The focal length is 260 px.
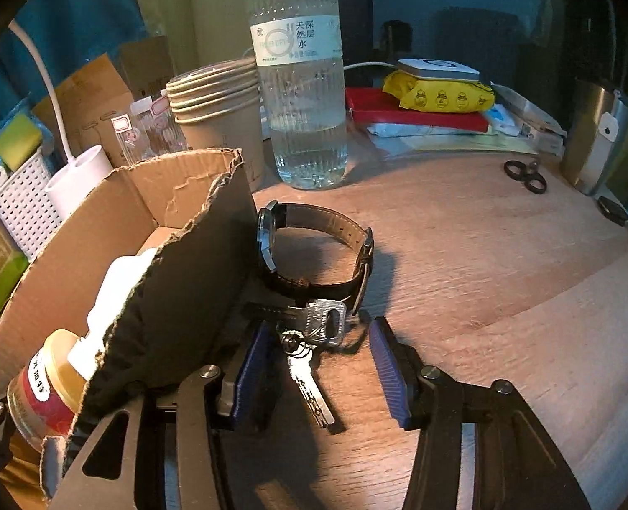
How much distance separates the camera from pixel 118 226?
0.16 metres

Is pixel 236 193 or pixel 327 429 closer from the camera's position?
pixel 327 429

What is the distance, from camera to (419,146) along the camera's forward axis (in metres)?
0.25

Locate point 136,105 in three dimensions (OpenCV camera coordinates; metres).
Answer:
(-0.174, -0.145, 0.175)

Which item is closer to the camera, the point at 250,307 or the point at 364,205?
the point at 250,307

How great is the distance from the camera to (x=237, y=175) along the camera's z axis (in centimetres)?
11.5

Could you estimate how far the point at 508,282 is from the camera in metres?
0.13

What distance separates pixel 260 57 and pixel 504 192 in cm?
23.9

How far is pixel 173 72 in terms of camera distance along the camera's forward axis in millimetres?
250

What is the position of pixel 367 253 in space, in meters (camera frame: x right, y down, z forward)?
(0.028, -0.001, 0.134)

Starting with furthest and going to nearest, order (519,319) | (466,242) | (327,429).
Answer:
(466,242) > (519,319) > (327,429)

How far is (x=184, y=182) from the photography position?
150mm

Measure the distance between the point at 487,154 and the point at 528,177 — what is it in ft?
0.19

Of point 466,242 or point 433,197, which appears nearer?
point 466,242

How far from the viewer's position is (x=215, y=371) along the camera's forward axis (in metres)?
0.08

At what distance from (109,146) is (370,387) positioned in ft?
1.12

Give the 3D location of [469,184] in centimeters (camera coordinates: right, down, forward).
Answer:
(14.5, -6.6, 20.3)

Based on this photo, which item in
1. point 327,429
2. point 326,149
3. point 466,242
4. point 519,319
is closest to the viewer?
point 327,429

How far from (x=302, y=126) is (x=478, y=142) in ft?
0.76

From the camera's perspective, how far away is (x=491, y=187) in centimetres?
19.9

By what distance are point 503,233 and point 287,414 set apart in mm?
194

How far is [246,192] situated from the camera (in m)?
0.13

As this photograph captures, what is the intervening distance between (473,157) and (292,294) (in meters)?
0.26
